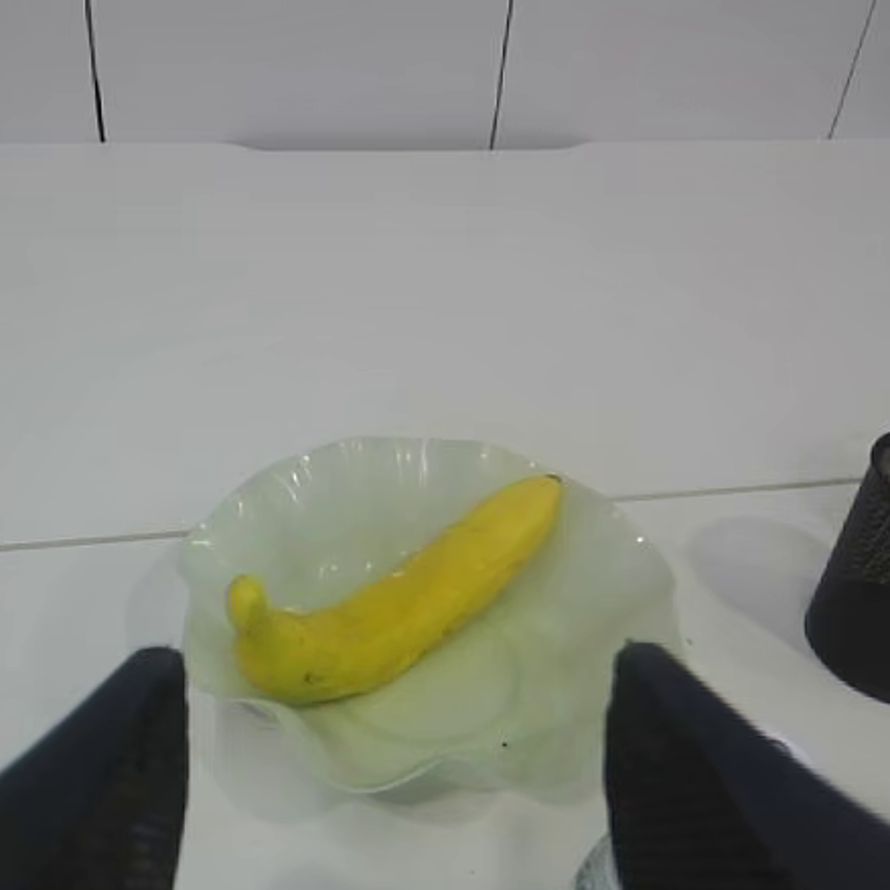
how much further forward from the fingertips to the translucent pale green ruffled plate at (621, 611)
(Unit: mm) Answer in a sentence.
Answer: Measured along the approach axis, the fingertips are short of the translucent pale green ruffled plate at (621, 611) by 298 mm.
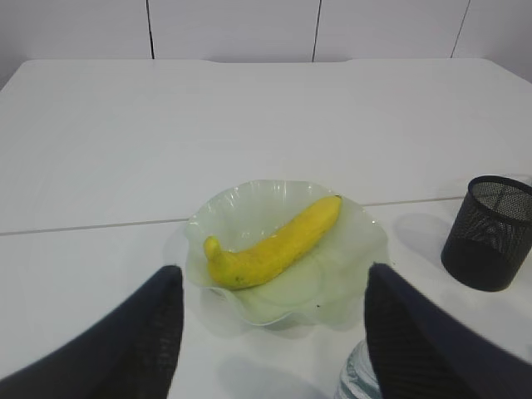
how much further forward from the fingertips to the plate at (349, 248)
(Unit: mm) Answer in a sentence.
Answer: Measured along the approach axis, the fingertips are short of the plate at (349, 248) by 315 mm.
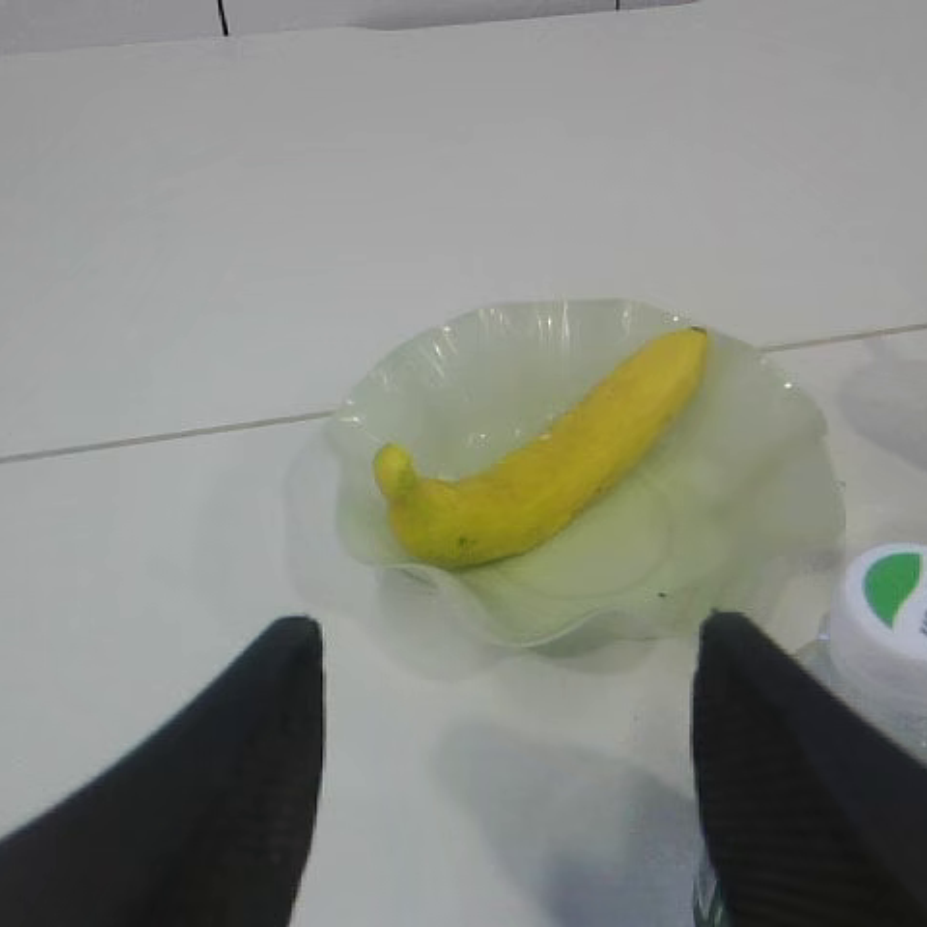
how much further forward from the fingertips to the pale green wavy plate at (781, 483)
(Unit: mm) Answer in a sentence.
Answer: Measured along the approach axis, the fingertips are short of the pale green wavy plate at (781, 483) by 277 mm.
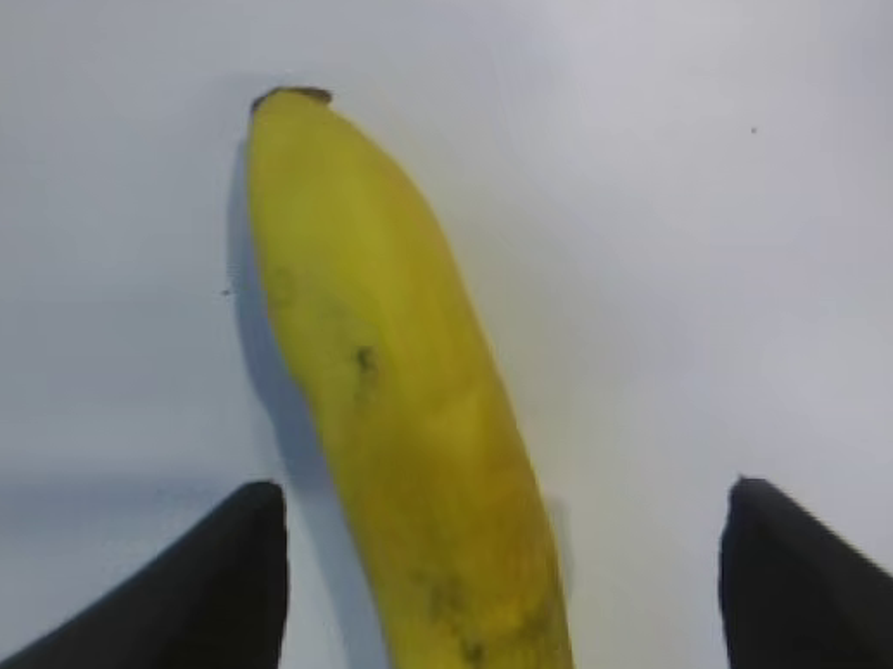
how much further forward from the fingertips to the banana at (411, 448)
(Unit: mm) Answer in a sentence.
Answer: Measured along the approach axis, the fingertips are short of the banana at (411, 448) by 18 mm.
